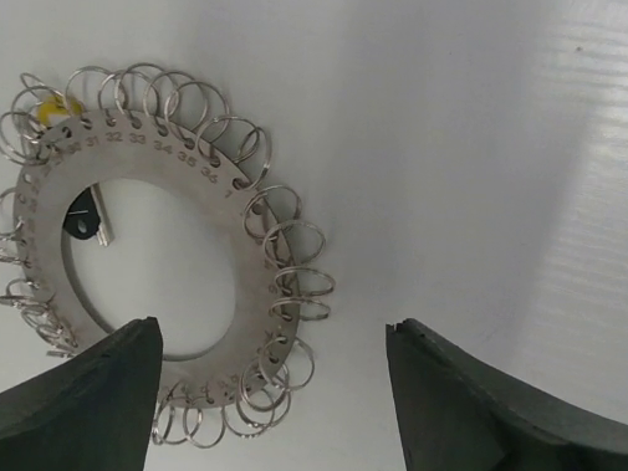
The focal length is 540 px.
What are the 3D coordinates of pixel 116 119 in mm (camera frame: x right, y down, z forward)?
(-74, -43, 198)

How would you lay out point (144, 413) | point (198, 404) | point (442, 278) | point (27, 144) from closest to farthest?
point (144, 413) < point (442, 278) < point (27, 144) < point (198, 404)

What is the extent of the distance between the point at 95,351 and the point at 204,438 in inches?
6.30

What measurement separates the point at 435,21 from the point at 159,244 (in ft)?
0.438

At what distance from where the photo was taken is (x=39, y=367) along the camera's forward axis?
27.8cm

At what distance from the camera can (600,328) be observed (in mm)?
172

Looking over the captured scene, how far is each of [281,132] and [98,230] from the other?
0.096 metres

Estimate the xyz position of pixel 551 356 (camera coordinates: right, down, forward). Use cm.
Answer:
(7.8, 4.0, 18.1)

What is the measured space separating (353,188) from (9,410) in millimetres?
129

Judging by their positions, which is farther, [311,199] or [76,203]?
[76,203]

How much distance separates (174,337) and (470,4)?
172mm

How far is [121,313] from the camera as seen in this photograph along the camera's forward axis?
24.1cm

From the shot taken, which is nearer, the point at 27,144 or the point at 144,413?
the point at 144,413

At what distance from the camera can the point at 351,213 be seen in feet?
0.613

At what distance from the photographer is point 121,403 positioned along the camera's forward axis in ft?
0.350

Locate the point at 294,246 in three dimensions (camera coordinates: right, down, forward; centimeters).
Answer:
(-0.8, 0.4, 19.8)

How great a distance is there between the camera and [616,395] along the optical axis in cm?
17.8

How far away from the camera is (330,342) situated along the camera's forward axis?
0.208 meters

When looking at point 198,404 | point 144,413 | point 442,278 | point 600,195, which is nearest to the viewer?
point 144,413

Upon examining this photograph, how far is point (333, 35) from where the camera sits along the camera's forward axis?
0.169 m

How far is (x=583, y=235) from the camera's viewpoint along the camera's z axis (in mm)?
165

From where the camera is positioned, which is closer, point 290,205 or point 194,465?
point 290,205
